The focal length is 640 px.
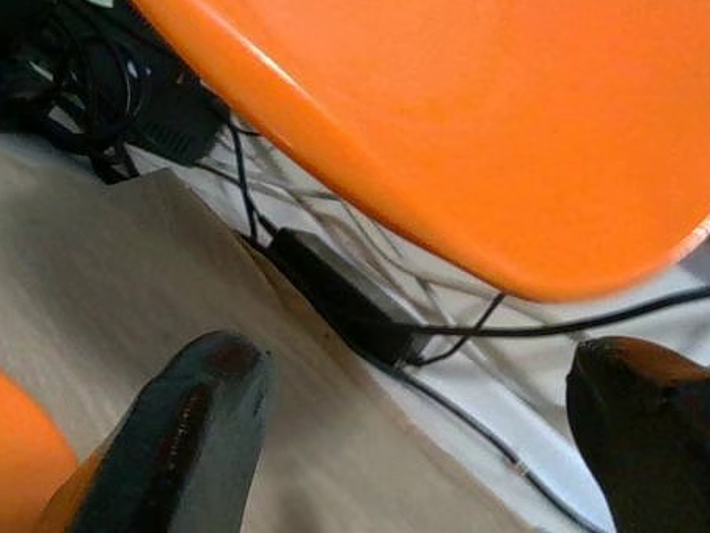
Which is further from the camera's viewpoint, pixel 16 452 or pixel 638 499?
pixel 16 452

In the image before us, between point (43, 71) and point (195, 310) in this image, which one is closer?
point (195, 310)

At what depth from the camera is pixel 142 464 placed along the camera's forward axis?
63mm

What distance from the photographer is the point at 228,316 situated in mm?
334

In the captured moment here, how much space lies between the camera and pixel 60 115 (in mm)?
424

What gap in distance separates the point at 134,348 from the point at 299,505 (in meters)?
0.090

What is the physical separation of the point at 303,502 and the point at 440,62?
16.0 centimetres

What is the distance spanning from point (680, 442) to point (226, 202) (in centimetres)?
48.2

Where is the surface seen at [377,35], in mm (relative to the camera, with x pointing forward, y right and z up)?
(143, 5, 51)

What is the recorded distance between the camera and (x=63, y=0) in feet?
1.626

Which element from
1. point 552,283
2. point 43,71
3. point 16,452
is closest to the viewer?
point 552,283

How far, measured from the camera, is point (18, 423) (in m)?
0.167

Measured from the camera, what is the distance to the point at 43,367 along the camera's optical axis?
204 mm

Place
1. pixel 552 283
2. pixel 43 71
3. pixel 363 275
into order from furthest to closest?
1. pixel 363 275
2. pixel 43 71
3. pixel 552 283

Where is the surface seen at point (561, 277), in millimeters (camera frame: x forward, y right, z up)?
(105, 35, -2)

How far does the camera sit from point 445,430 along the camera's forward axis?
1.325 feet

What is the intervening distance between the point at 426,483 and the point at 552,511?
0.438 feet

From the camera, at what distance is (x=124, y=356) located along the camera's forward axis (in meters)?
0.240

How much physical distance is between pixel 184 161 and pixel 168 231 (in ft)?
0.645

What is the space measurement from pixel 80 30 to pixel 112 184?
0.413 feet

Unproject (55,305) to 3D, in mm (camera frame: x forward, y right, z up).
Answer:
(242, -115, -15)

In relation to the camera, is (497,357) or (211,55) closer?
(211,55)

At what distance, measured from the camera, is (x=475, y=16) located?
0.529 feet
